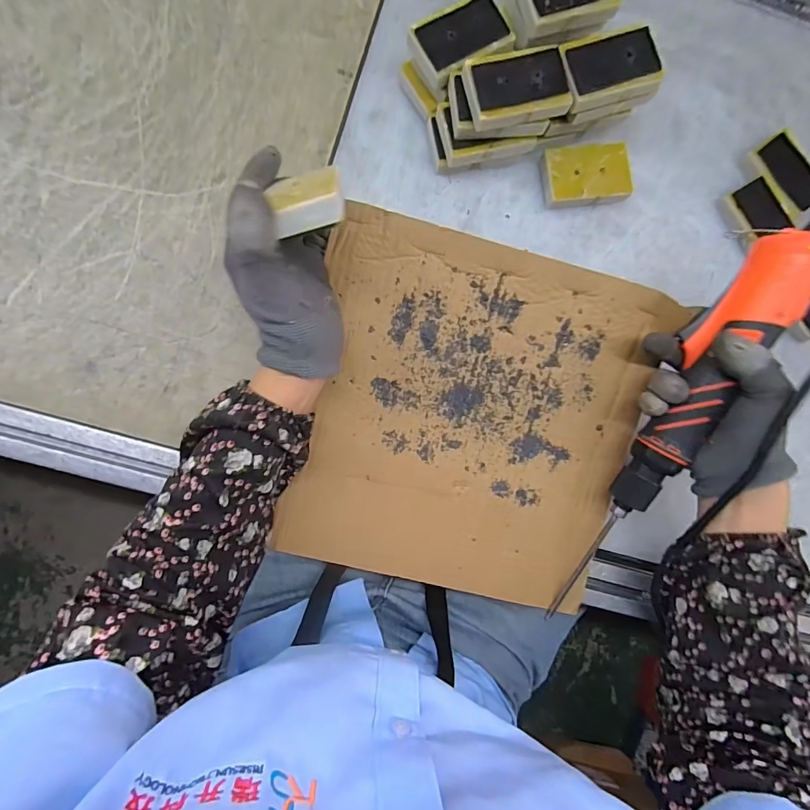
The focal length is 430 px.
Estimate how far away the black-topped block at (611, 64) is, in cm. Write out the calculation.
Endpoints: (567, 79), (660, 58)
Actual size: about 8.0 cm
Size in pixels = sqrt((660 - 567)^2 + (79 - 58)^2) = 95 px
Depth = focal length * actual size / size in pixels = 430 * 8.0 / 95 = 36.2 cm
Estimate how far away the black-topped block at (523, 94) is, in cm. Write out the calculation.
Endpoints: (468, 99), (567, 77)
Actual size: about 8.3 cm
Size in pixels = sqrt((567 - 468)^2 + (99 - 77)^2) = 101 px
Depth = focal length * actual size / size in pixels = 430 * 8.3 / 101 = 35.3 cm
